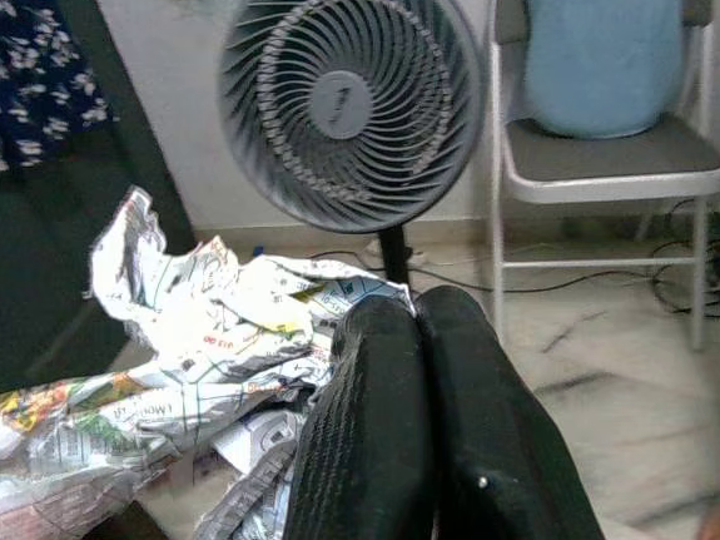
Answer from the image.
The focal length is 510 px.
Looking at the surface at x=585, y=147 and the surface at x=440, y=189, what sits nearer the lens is the surface at x=440, y=189.
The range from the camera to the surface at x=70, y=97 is 1037 mm.
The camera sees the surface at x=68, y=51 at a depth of 1039 mm.
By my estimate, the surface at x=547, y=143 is 952 mm from the camera.
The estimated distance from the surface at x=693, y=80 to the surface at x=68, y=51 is 1208 mm.
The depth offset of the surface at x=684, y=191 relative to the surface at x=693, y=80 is -130 mm.
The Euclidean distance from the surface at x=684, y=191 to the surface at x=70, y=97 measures 1143 mm.
